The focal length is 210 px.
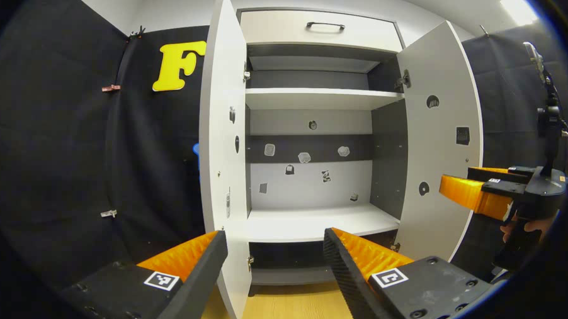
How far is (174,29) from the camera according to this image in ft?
2.022

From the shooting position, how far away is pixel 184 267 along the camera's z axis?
0.277ft

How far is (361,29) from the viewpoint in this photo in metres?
0.389

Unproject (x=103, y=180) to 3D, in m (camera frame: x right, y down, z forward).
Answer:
(-0.778, 0.135, 0.613)

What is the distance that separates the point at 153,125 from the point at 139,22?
0.676 metres

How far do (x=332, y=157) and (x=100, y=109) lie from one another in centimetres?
97.0

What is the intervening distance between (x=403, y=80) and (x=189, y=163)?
73.8 centimetres

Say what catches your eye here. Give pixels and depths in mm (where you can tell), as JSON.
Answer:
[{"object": "bar handle", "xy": [324, 26], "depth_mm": 385}, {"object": "cabinet", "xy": [311, 98]}]

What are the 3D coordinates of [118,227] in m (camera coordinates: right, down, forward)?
(-0.761, 0.398, 0.655)

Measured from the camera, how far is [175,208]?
0.700 m

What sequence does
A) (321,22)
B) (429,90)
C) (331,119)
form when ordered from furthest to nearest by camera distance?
(331,119), (321,22), (429,90)

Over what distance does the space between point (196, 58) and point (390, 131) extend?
758 millimetres

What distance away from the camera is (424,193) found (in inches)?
12.84

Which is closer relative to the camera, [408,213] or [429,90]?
[429,90]

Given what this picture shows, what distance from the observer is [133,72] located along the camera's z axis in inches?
23.84

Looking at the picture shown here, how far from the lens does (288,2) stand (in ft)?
2.146

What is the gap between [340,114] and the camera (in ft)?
1.982

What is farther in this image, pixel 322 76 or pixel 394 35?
pixel 322 76
